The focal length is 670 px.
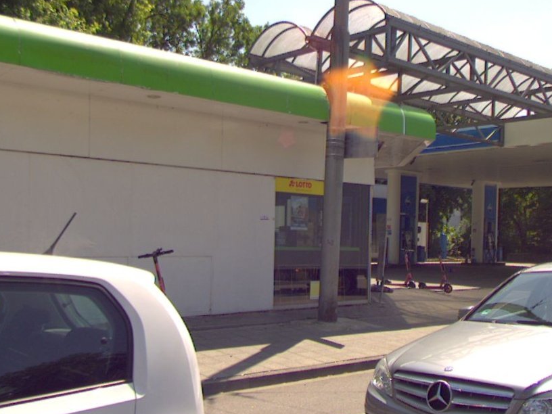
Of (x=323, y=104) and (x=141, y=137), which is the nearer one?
(x=141, y=137)

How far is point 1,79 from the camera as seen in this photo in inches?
358

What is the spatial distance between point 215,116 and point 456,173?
26.8 meters

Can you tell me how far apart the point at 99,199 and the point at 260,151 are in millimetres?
3240

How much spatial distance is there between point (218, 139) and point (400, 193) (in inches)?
915

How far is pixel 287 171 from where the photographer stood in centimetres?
1248

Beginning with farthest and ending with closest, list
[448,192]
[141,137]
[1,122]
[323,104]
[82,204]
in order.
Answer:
[448,192] → [323,104] → [141,137] → [82,204] → [1,122]

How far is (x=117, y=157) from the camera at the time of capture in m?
10.2

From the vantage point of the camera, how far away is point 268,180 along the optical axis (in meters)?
12.2

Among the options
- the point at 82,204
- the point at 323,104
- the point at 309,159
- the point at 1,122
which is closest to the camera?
the point at 1,122

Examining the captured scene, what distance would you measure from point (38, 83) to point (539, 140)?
62.6ft

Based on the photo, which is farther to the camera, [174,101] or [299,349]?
[174,101]

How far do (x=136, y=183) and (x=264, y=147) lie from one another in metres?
2.67

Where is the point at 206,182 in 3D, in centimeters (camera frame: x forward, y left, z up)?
(1135, 118, 39)

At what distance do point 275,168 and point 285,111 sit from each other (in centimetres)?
147

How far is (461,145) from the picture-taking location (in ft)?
85.0

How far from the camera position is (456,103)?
21.3 metres

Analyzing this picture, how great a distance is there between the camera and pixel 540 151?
87.5 feet

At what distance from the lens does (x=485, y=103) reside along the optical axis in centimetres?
2347

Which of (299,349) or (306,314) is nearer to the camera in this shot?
(299,349)

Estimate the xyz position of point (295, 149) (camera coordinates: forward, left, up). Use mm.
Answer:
(12582, -345, 1032)

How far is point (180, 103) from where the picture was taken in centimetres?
1090

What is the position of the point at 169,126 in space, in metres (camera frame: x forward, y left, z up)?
(10.83, 1.73, 1.24)
